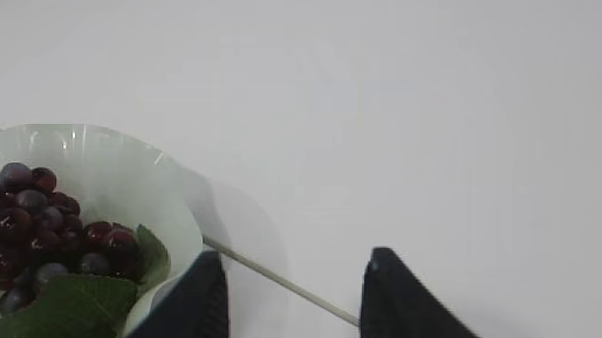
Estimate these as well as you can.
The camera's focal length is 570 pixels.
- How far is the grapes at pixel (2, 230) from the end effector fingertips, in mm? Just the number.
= 244
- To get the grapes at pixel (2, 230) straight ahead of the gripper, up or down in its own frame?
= down
